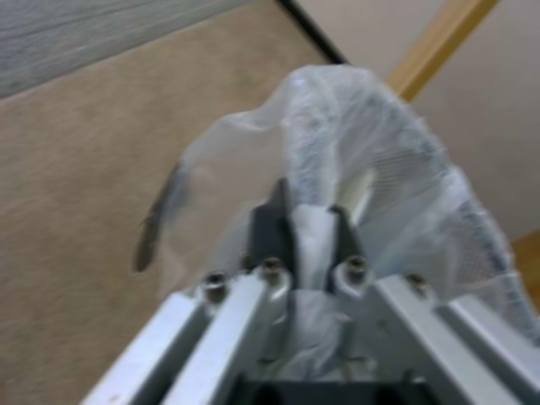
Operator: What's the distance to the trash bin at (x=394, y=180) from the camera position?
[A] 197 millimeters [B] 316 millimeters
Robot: A
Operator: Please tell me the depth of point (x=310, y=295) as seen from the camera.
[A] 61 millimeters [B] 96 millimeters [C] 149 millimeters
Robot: B
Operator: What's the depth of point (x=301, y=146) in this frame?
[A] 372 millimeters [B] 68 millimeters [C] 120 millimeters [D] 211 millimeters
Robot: C
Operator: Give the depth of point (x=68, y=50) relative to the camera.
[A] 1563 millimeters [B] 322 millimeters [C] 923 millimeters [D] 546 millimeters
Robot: D
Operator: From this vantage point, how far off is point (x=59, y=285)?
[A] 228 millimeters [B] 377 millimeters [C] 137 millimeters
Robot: B
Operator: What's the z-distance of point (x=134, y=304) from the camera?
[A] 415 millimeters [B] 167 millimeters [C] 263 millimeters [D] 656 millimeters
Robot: A
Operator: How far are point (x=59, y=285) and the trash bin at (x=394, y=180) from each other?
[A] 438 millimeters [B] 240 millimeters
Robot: A
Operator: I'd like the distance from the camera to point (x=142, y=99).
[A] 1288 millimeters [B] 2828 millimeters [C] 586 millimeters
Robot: C
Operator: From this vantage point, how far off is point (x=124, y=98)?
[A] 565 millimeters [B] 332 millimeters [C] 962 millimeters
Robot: A
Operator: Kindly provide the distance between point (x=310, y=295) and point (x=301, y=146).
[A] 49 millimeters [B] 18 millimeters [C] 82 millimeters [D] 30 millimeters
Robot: A
